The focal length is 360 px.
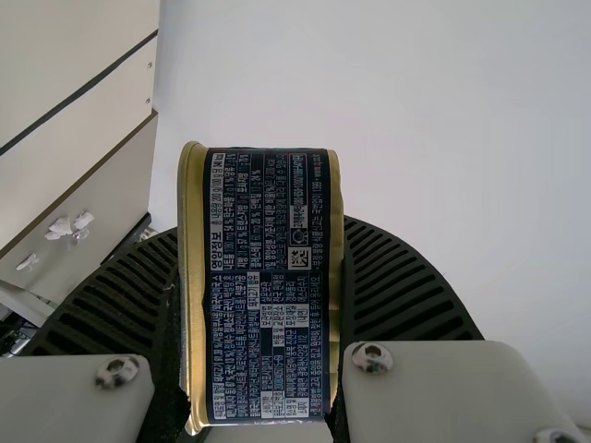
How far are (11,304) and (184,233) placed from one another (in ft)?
3.409

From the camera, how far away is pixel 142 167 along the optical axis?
3.691ft

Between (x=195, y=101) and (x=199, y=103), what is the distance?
0.012 meters

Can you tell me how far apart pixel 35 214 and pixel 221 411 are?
0.890 metres

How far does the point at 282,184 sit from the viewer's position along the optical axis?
0.105m

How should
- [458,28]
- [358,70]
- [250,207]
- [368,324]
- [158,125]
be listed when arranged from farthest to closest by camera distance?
1. [158,125]
2. [358,70]
3. [458,28]
4. [250,207]
5. [368,324]

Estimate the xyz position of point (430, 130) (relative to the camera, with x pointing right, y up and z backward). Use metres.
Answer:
(0.238, 0.151, -0.633)

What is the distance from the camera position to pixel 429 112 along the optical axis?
1.993ft

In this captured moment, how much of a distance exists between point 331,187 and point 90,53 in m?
0.637

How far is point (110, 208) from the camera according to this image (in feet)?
3.727

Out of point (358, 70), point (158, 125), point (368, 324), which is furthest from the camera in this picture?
point (158, 125)

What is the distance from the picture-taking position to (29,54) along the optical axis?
1.569 ft

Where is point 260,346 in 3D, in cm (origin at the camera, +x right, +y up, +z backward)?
(-1.0, -3.8, -10.6)

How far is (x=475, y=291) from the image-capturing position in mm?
927

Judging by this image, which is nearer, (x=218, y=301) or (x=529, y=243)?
(x=218, y=301)

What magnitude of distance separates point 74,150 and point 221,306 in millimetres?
803

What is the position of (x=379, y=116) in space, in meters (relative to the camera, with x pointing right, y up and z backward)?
(0.153, 0.180, -0.651)

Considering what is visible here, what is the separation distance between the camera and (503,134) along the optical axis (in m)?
0.591

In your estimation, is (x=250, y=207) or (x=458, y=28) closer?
(x=250, y=207)

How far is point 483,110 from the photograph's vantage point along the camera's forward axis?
22.56 inches

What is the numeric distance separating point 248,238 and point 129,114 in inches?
34.48

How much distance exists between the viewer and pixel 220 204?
0.338 feet

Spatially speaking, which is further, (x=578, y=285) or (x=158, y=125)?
(x=158, y=125)
